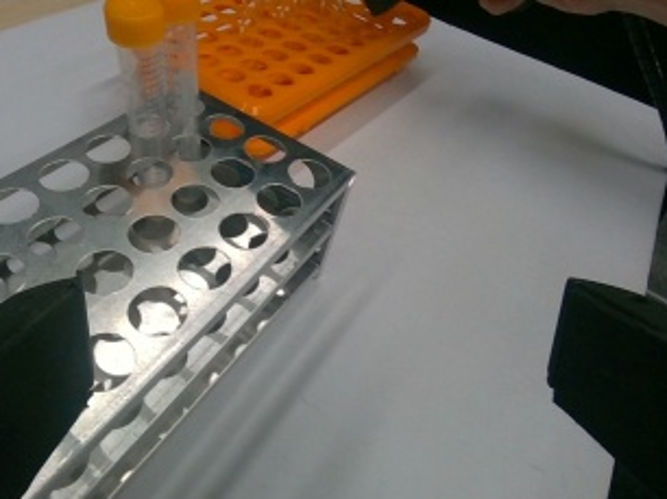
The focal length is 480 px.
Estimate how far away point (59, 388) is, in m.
0.076
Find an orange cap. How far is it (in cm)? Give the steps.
Position in the image: (127, 25)
Endpoints: (105, 23), (164, 23)
Size in pixels = 164 - 105 = 59 px
Actual size ≈ 2.0 cm
Depth = focal length × actual size / size in pixels = 480 × 2.0 / 59 = 16.3 cm
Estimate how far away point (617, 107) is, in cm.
45.0
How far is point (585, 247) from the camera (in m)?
0.318
